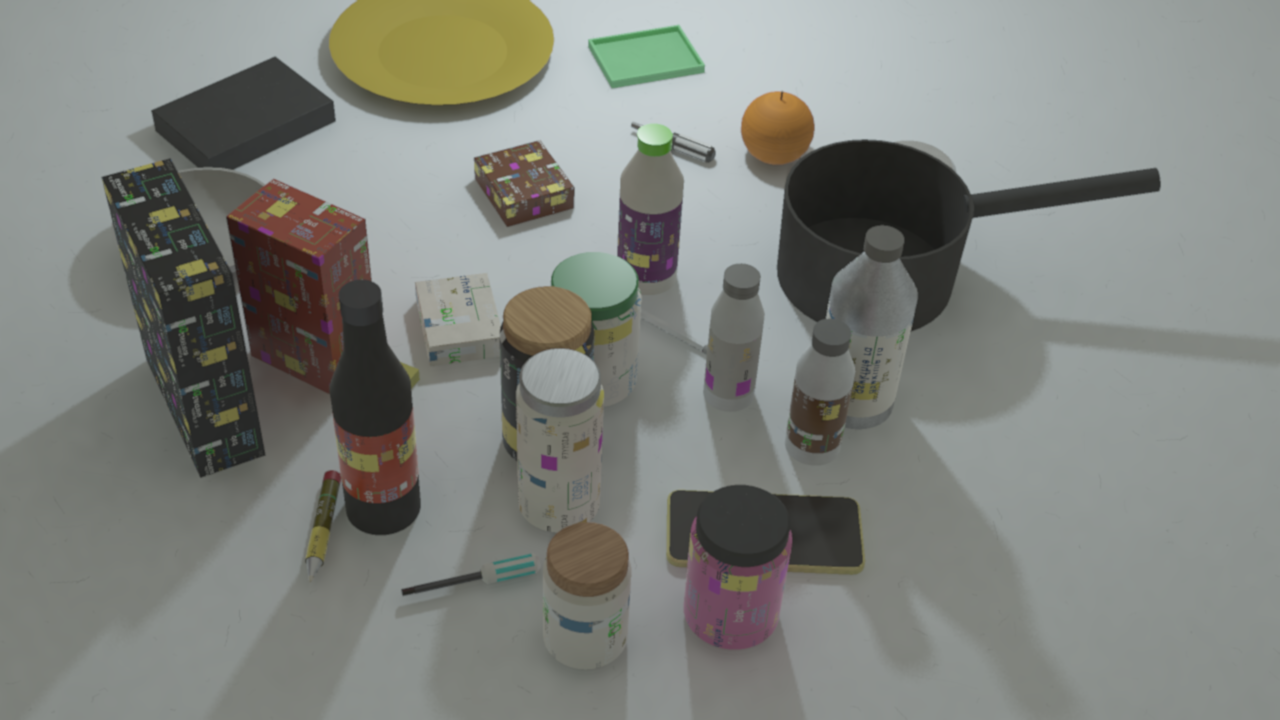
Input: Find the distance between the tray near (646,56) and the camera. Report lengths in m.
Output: 1.75
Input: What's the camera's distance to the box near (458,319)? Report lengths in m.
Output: 1.41
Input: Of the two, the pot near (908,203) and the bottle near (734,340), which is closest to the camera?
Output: bottle
